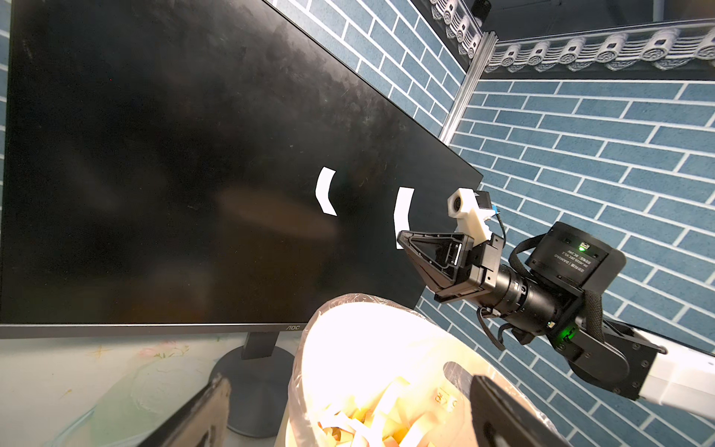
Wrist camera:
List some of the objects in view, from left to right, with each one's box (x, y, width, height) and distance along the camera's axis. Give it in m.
- black computer monitor: [0, 0, 482, 337], 0.248 m
- clear plastic bag: [287, 294, 270, 153], 0.312 m
- white paper strip: [315, 167, 22, 49], 0.334 m

